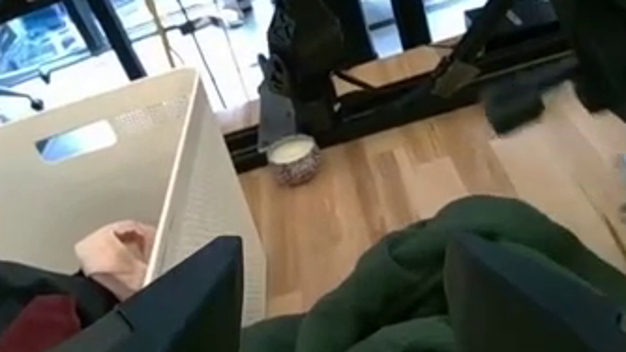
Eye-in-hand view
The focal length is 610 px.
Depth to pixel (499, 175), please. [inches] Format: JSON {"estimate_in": 26}
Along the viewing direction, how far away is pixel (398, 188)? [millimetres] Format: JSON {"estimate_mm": 679}
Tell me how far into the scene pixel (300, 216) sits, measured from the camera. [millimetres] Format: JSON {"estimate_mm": 688}
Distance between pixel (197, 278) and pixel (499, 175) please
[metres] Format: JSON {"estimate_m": 0.60}
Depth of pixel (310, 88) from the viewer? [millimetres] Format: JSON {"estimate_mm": 741}
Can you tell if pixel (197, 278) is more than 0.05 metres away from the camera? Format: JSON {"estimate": true}
